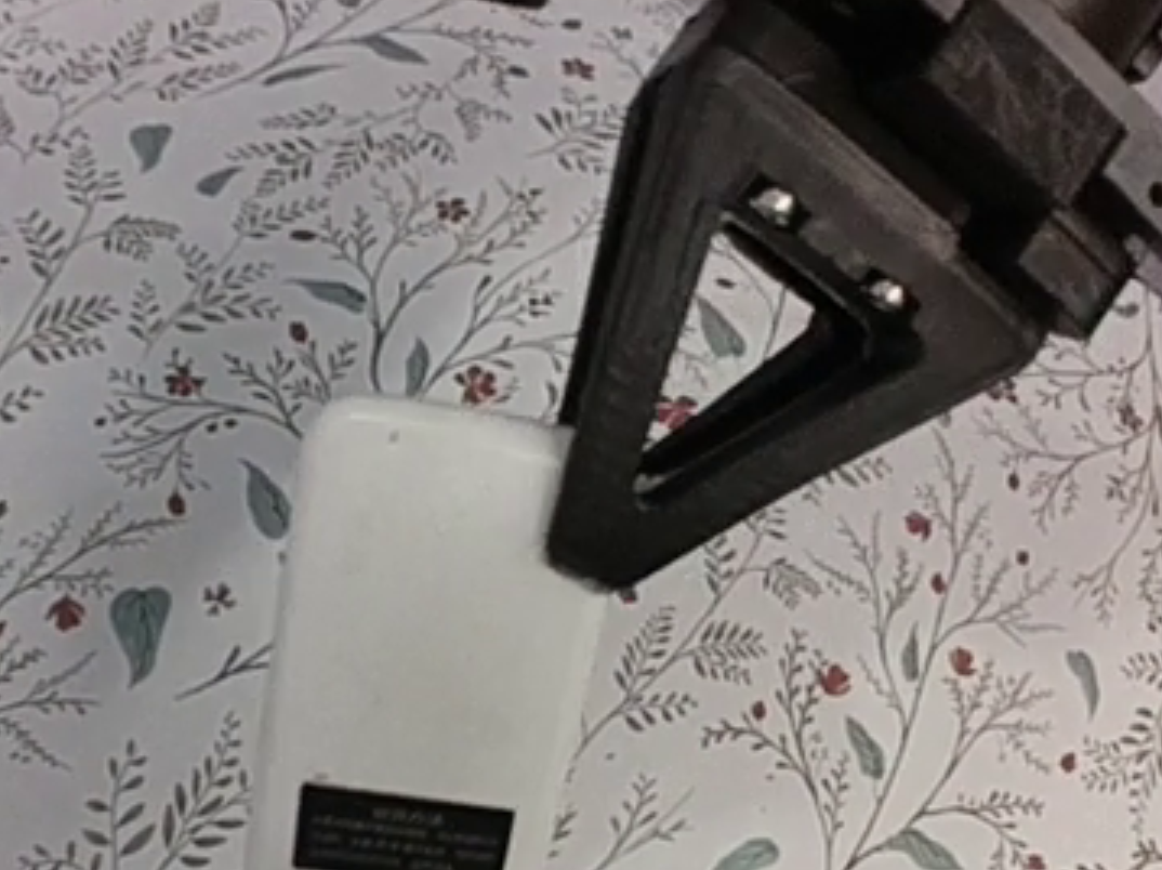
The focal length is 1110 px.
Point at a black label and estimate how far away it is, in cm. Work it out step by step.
Location: (355, 832)
Edge pixels: (296, 825), (505, 852)
Size in the image = √((505 - 296)² + (852 - 825)²) = 211 px
Physical size ≈ 3.6 cm
Depth = focal length · physical size / size in the image = 1110 · 3.6 / 211 = 18.9 cm
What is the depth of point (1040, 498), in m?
0.414
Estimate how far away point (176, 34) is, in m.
0.476
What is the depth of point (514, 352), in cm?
40.8
